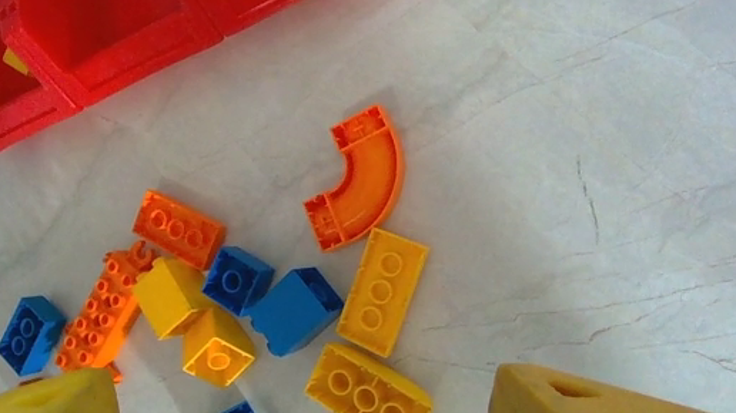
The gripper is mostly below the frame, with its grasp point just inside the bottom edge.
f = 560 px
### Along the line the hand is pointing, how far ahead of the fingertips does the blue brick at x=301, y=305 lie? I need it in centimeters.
17.7 centimeters

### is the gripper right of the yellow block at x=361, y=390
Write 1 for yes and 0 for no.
0

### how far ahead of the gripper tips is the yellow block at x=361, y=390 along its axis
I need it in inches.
6.0 inches

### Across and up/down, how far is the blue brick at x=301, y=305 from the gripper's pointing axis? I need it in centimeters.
right by 0.2 centimeters and down by 12.0 centimeters

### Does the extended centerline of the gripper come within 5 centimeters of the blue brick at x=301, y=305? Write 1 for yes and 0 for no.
0

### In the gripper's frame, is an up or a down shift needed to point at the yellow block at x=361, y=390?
down

